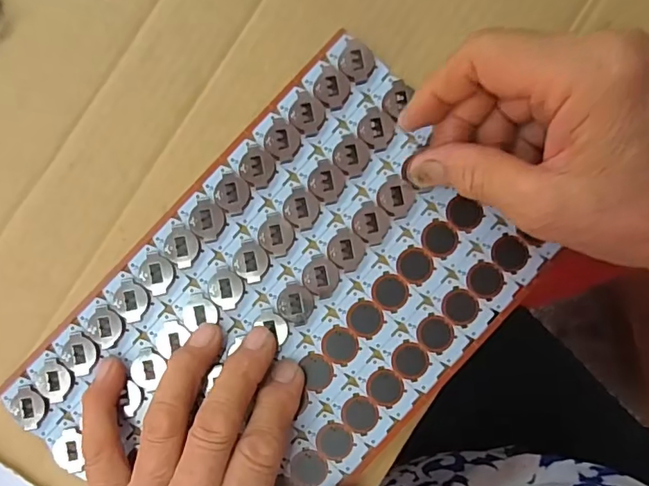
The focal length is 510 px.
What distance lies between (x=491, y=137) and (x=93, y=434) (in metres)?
0.227

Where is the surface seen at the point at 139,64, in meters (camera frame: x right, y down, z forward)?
(-0.096, -0.089, 0.269)

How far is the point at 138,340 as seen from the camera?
24.0 cm

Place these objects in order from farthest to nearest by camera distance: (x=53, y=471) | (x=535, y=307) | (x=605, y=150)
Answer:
(x=535, y=307) > (x=53, y=471) > (x=605, y=150)

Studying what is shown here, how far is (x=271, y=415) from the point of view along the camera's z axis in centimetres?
21.5

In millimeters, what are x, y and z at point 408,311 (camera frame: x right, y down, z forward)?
(40, 36, 257)

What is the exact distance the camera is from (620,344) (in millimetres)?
1061

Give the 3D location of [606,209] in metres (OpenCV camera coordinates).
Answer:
(0.102, -0.010, 0.209)

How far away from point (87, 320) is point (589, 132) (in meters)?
0.224

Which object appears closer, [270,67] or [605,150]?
[605,150]

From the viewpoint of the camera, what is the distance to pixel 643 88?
0.197m

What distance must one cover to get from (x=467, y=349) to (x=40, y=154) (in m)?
0.235

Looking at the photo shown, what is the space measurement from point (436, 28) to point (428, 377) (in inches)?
6.88

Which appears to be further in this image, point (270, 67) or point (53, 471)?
point (270, 67)

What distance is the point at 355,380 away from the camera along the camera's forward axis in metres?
0.248

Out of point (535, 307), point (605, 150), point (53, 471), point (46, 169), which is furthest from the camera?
point (535, 307)

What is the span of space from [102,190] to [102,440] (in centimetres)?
12.3

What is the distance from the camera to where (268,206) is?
259 mm

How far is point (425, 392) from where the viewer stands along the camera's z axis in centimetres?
24.9

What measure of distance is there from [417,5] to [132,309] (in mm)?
210

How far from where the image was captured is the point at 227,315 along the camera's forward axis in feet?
0.811

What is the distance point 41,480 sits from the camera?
8.74 inches

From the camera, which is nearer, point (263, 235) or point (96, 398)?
point (96, 398)
